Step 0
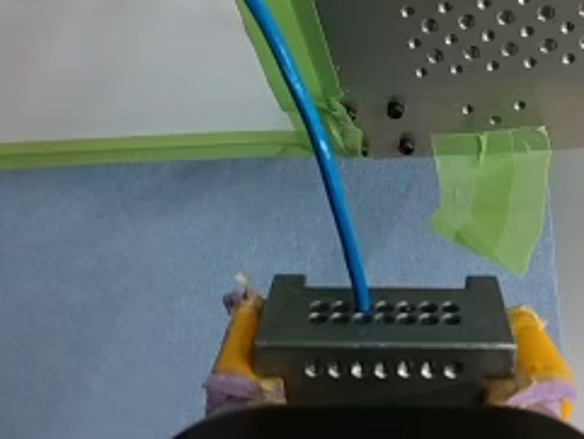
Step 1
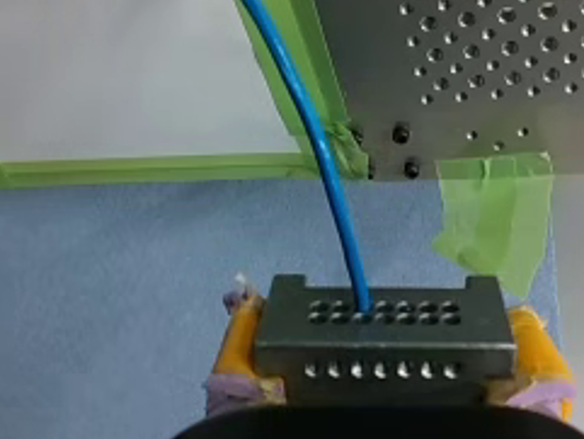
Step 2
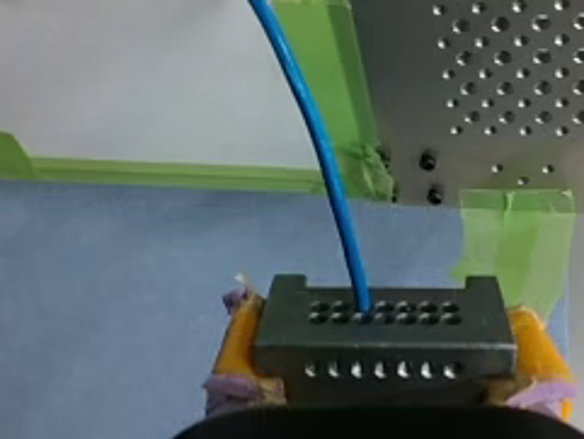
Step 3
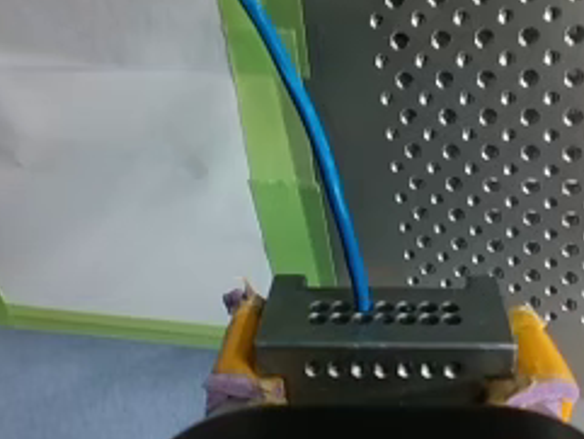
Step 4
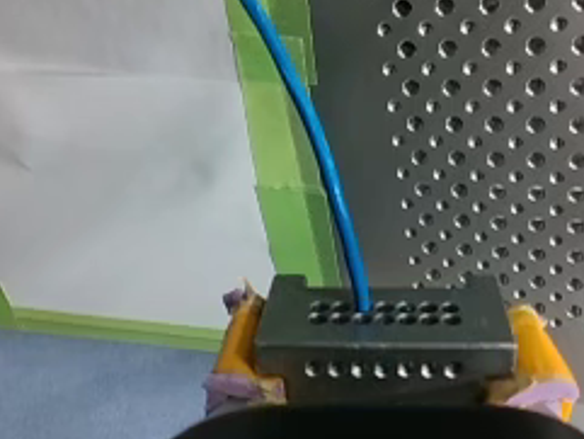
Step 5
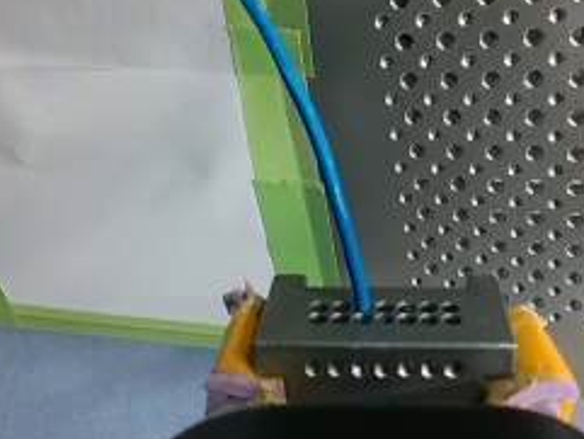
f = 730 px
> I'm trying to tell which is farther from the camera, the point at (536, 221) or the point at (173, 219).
point at (173, 219)
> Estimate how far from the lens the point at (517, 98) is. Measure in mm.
341
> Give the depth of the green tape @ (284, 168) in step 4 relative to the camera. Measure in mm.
414
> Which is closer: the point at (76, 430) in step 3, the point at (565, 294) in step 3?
point at (565, 294) in step 3
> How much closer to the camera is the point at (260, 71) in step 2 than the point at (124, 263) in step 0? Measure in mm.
228
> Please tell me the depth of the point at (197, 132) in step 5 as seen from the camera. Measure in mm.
422
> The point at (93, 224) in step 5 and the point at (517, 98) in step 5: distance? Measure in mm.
298
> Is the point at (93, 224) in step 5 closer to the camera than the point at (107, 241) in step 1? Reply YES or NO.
YES
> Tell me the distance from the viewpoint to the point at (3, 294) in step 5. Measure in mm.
594
